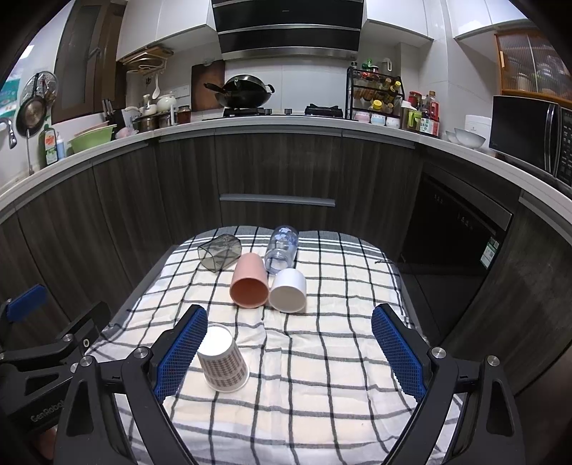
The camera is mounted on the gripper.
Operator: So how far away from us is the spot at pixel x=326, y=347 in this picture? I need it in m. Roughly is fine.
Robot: ~0.34 meters
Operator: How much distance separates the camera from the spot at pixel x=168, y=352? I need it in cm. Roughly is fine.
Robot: ~7 centimeters
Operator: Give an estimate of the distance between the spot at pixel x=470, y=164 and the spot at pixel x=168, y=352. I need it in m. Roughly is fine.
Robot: ~0.83 meters
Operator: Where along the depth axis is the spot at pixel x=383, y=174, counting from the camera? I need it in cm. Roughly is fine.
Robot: ~95 centimeters
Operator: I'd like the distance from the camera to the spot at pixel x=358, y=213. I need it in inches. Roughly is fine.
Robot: ~42 inches
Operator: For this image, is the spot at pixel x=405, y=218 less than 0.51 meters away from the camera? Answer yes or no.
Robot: no
